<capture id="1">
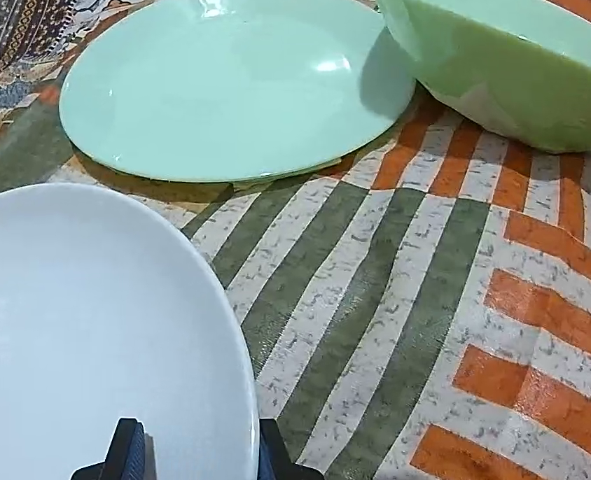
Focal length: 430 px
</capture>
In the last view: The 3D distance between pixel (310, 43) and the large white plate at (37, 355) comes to 214 mm.
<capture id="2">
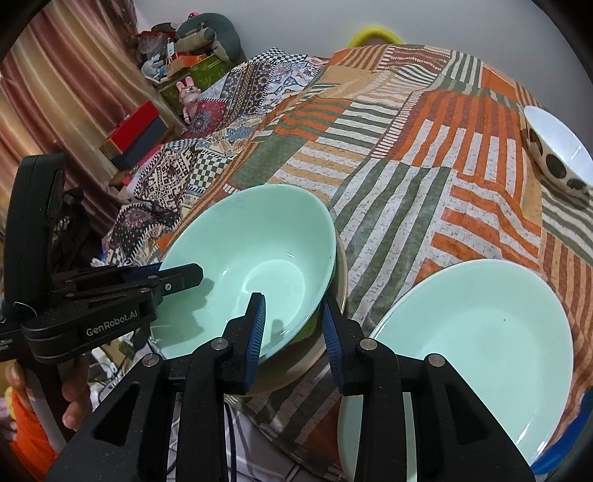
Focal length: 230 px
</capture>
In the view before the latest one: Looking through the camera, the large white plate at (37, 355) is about 130 mm away.
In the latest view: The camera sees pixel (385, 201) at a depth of 193 mm.
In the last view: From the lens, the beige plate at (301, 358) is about 109 mm away.
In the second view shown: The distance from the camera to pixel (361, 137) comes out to 256 mm.
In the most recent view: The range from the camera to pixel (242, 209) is 189 mm.
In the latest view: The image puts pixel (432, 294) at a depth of 125 mm.
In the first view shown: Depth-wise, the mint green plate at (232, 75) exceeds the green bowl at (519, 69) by 97 mm.
